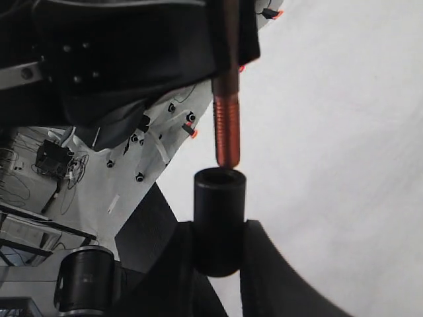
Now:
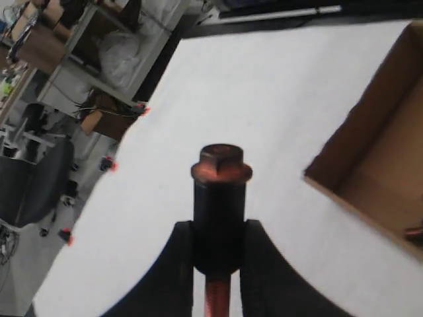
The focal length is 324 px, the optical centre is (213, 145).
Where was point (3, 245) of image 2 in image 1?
[70, 172]
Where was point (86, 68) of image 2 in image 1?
hidden
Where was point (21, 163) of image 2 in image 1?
hidden
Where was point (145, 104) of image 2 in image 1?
hidden
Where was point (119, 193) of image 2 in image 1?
[253, 88]
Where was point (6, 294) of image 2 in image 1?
[71, 214]
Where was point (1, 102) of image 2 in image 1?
hidden
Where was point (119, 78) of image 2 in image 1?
hidden
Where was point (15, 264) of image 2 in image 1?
[81, 189]
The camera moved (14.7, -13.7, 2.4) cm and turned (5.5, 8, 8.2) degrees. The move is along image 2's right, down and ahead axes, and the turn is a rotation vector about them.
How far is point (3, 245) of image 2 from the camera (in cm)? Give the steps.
Match in image 1: (70, 172)
Lens distortion: small
Without the rotation = (70, 172) rotated by (-5.5, -8, -8.2) degrees = (17, 233)
Parallax in x = 17 − 3 = 14 px
Pixels from centre = 17 − 213 = -196 px
Depth = (focal length × move right − pixels from centre × move ahead) / parallax = (324 × 14.7 − (-196) × 2.4) / 14 = (4762.8 − (-470.4)) / 14 = 5233.2 / 14 = 373.8 cm
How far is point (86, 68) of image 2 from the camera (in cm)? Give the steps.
Match in image 1: hidden, so can't triangulate
Estimated depth ≈ 260.8 cm
